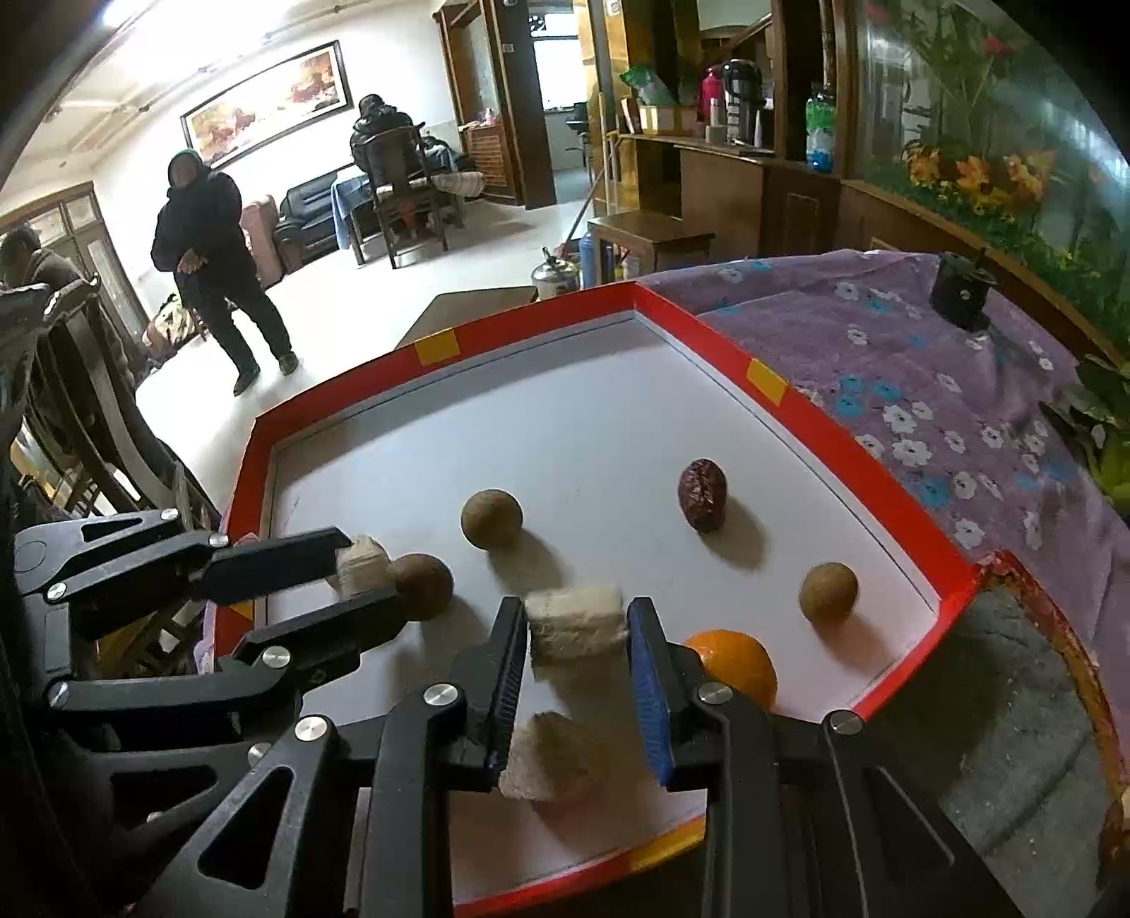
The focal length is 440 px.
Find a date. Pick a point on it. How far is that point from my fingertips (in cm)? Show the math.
Where the fingertips would meet: at (573, 622), depth ≈ 12.9 cm
Date: at (703, 495), depth ≈ 15.5 cm
Ahead = object depth - fingertip depth = 15.5 - 12.9 = 2.6 cm
Right of the fingertips ≈ 4.8 cm
Down from the fingertips ≈ -3.9 cm
Straight-line distance = √(ahead² + right² + down²) = √(2.6² + 4.8² + (-3.9)²) = 6.7 cm
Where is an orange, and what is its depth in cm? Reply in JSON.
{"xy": [735, 664], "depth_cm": 10.2}
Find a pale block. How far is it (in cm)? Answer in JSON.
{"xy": [576, 622], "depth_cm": 11.1}
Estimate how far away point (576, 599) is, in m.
0.12
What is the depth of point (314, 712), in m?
0.13
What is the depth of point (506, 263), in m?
2.23
